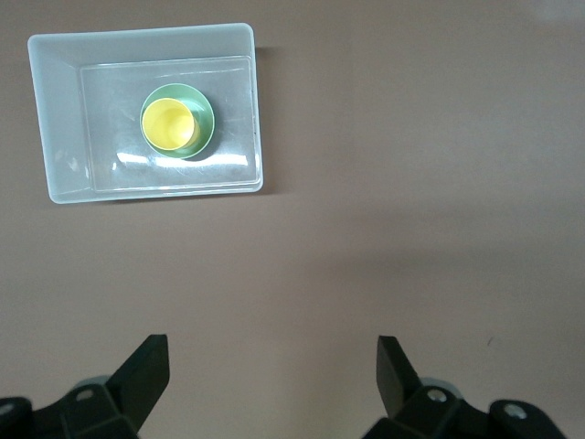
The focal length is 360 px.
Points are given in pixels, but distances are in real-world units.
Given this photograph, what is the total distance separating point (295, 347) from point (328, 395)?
0.385 feet

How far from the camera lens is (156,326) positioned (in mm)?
652

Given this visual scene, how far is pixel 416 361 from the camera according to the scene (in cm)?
67.0

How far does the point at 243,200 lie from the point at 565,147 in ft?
1.908

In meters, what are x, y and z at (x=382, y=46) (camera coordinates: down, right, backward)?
(-0.302, 0.149, -0.600)

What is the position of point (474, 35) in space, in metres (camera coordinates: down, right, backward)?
(-0.322, 0.307, -0.601)

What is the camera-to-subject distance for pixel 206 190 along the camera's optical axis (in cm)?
57.8

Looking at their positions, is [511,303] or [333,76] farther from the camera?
[511,303]

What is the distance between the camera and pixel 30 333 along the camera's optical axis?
25.54 inches

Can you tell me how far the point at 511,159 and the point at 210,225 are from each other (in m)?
0.549

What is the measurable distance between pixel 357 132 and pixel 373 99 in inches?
2.43

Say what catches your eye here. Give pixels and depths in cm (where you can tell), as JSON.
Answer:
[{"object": "clear box", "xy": [55, 120]}, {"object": "yellow cup", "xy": [169, 123], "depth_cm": 55.4}, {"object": "mint-green bowl", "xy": [203, 128], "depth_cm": 56.4}]

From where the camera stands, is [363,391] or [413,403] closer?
[413,403]

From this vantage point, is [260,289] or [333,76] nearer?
[333,76]

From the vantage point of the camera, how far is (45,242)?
2.063ft

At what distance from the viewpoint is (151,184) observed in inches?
24.49

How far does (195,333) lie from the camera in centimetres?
65.5

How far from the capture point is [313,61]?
60.2cm
